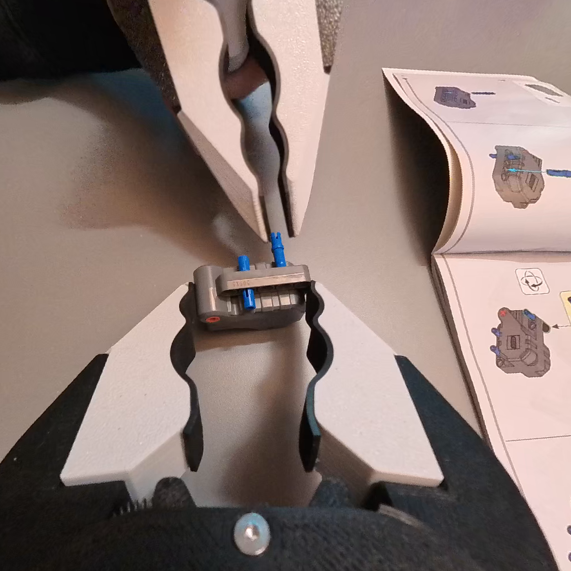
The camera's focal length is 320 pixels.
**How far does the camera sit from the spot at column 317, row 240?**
19.4cm

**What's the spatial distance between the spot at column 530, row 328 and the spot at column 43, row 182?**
29.4cm

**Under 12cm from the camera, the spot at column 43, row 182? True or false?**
False

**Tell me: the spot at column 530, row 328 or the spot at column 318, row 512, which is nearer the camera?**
The spot at column 318, row 512

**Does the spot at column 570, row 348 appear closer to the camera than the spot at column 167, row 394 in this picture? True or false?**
False

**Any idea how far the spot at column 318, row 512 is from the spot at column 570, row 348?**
19.7cm

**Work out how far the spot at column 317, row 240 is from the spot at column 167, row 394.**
14.0cm

